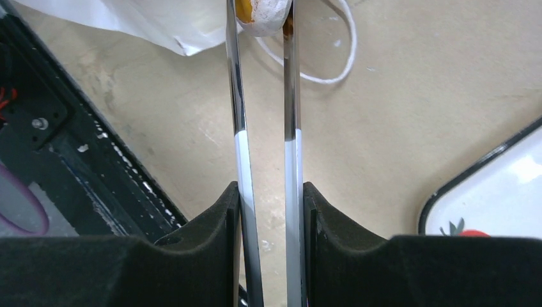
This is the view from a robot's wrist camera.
What's the camera depth reading for the spot at pixel (51, 121)? Roughly is fine. Approx. 297 millimeters.
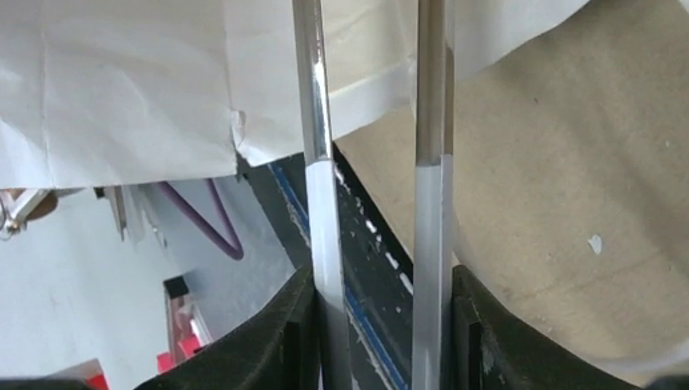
What's the camera depth reading for the spot at pixel (63, 281)? Roughly is fine. Approx. 2816 millimeters.
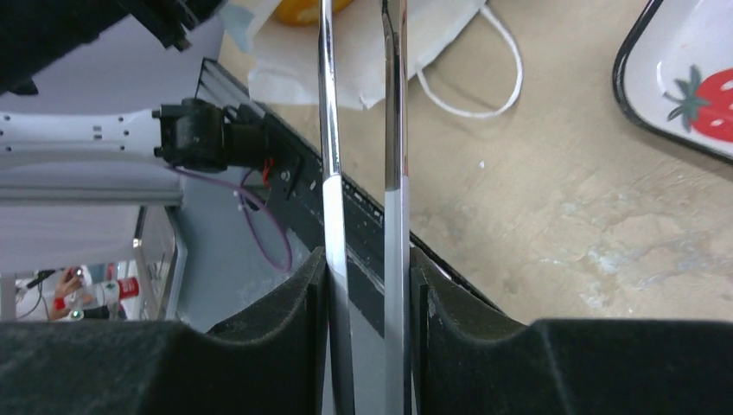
What's the camera depth reading for the spot at pixel (345, 200)? Roughly is fine. Approx. 452 millimeters.
